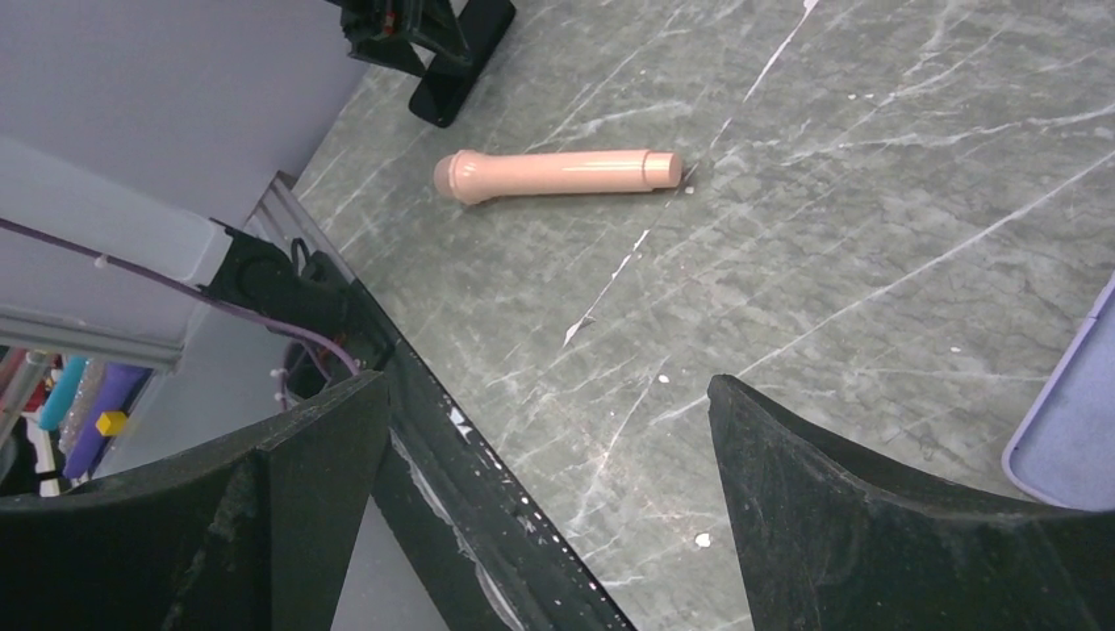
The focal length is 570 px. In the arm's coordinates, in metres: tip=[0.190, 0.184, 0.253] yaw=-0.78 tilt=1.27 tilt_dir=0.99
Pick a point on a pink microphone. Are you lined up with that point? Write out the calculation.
Pink microphone: pixel (474, 176)
Spot straight below the gripper: (778, 460)
Offset right in the picture ≈ -0.219 m
Offset up in the picture ≈ 0.248 m
Picture right, in the arm's axes = (cos(yaw), sin(yaw)) = (cos(-0.78), sin(-0.78)) = (0.711, -0.703)
Picture up, in the arm's axes = (-sin(yaw), cos(yaw)) = (0.703, 0.711)
Move = offset right × picture right + offset up × picture up = -0.219 × (0.711, -0.703) + 0.248 × (0.703, 0.711) = (0.019, 0.330) m
New position = tip + move = (0.190, 0.184) + (0.019, 0.330) = (0.209, 0.514) m
Length of the move = √(0.019² + 0.330²) = 0.331 m
Lined up (within 0.02 m)? 0.331 ≥ 0.02, so no
